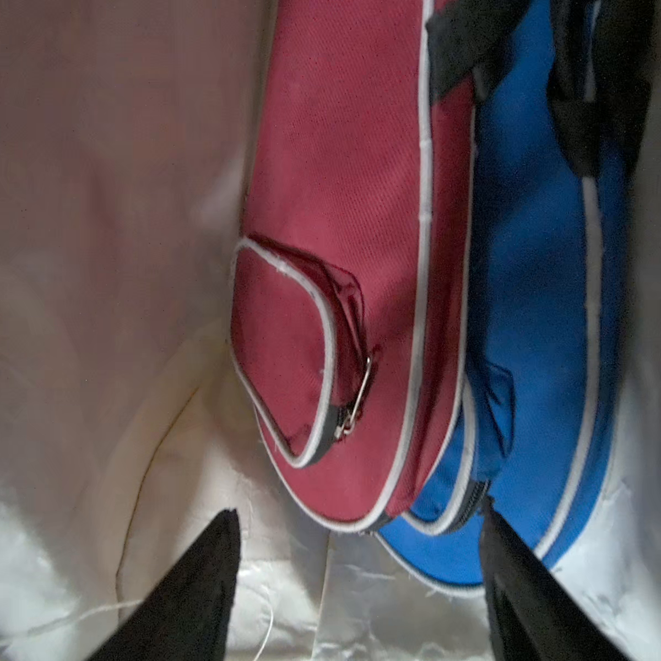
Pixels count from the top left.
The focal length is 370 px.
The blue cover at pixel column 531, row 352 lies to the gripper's right.
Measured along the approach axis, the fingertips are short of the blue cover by 2.0 in.
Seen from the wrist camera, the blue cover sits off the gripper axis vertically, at 0.9 in up.
